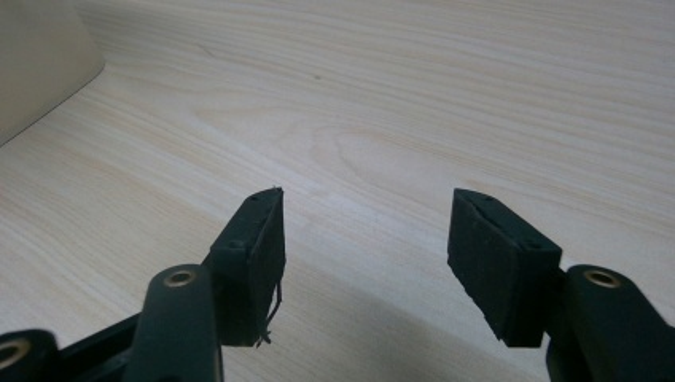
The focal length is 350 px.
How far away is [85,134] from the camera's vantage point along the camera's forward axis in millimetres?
201

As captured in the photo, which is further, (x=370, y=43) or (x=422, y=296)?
(x=370, y=43)

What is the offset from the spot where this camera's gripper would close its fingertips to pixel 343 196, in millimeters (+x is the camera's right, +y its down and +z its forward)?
(-6, -4, 50)

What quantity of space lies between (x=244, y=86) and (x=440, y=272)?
16.0cm

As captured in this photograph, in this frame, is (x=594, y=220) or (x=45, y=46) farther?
(x=45, y=46)

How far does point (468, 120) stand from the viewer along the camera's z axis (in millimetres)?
186

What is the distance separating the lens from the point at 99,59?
0.772ft

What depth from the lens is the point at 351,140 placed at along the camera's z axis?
18.2 cm

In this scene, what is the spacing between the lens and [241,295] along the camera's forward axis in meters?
0.069

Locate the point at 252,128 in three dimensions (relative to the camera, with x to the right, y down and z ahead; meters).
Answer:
(-0.047, -0.035, 0.194)

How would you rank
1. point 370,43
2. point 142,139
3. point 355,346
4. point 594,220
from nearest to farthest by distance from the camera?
point 355,346
point 594,220
point 142,139
point 370,43

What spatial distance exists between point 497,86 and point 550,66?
40 mm

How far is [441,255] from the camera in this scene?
142 mm

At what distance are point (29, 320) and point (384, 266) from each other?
143 mm

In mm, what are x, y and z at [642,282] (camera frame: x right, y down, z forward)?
(116, 35, 130)

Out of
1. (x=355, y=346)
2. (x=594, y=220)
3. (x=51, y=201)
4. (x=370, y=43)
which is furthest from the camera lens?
(x=370, y=43)

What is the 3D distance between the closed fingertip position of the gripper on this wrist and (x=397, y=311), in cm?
4.5

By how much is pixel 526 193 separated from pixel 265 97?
5.93 inches

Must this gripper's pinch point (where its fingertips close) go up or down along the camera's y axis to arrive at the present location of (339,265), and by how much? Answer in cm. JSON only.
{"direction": "down", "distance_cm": 2.4}

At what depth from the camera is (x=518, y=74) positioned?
0.677ft

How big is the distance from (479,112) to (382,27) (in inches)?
4.06

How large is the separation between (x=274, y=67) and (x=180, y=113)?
0.217 feet

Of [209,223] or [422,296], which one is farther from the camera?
[209,223]

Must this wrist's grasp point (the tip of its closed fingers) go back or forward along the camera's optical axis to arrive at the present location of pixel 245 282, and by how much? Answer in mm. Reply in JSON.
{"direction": "back", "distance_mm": 44}

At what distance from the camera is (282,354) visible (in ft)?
0.405

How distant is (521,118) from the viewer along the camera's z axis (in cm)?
18.4

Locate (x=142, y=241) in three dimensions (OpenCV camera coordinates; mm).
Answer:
(-87, 23, 155)
